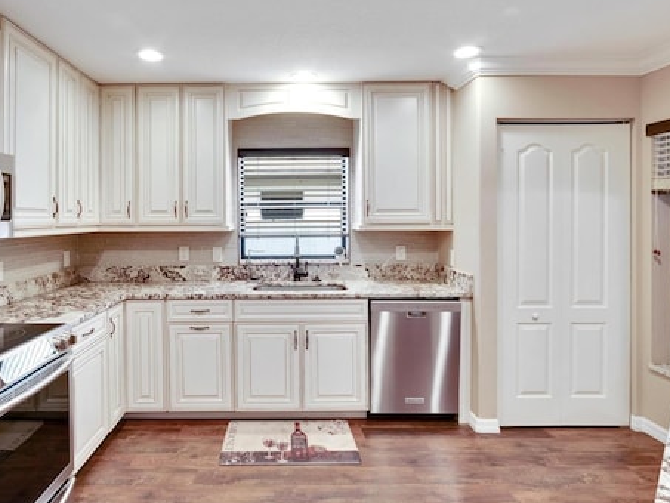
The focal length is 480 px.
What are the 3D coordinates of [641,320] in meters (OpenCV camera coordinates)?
(1.98, 0.44, 3.41)

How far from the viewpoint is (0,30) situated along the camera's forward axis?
2186mm

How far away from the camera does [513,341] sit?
11.1 feet

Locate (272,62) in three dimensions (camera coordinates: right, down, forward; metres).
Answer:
(-0.41, -1.23, 3.08)

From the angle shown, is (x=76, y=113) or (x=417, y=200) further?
(x=417, y=200)

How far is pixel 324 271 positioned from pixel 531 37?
217cm

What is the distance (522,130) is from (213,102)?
218 cm

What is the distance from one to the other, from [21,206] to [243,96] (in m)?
1.77

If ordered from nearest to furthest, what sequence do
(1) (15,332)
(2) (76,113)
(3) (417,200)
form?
(1) (15,332) < (2) (76,113) < (3) (417,200)

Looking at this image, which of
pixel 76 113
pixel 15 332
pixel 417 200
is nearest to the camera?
pixel 15 332

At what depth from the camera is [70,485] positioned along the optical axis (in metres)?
2.24

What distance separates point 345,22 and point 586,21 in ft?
4.11

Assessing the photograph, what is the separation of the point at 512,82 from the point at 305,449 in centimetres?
268

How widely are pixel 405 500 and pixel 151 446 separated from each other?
1.56 metres

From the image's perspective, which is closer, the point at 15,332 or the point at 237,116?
the point at 15,332

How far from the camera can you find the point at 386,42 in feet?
9.16

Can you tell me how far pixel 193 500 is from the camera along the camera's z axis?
241 cm

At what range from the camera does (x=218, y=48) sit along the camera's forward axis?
2772 mm

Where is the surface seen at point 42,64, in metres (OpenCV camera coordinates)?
(-1.70, -1.08, 2.59)

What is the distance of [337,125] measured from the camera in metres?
3.98

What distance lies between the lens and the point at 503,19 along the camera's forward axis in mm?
2552

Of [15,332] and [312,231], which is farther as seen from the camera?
[312,231]

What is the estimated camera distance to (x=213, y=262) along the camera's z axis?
3.90 meters
